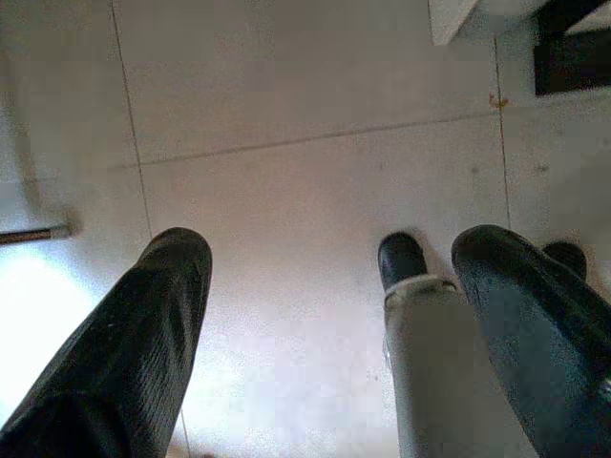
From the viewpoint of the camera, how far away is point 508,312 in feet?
0.26

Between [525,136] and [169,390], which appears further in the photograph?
[525,136]

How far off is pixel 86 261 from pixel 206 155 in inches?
11.62

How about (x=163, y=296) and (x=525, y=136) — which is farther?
(x=525, y=136)

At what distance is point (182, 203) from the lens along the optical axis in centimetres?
61.9

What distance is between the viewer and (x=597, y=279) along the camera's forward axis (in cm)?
54.8

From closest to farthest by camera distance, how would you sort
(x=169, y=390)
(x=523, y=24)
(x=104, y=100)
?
(x=169, y=390), (x=523, y=24), (x=104, y=100)

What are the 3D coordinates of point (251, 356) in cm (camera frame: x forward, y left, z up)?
(64.7, 9.5, -21.8)

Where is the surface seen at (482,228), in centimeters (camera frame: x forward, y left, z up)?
(10.0, -4.6, 0.0)

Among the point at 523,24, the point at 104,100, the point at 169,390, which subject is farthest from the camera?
the point at 104,100

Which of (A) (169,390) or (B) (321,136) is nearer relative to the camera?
(A) (169,390)

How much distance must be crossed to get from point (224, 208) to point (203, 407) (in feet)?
1.18

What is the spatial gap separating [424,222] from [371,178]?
0.337ft

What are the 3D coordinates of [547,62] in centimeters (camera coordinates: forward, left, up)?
(50.8, -32.3, 22.3)

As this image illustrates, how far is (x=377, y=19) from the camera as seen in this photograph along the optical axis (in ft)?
1.78

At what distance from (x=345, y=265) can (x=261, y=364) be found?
22.7 cm

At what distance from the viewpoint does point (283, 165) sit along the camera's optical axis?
584 millimetres

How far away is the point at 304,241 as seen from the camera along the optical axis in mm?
597

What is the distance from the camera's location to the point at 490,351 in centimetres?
9.0

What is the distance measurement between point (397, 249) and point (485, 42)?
314 millimetres

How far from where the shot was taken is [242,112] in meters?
0.58

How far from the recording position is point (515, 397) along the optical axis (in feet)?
0.26

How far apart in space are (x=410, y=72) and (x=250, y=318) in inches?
17.88
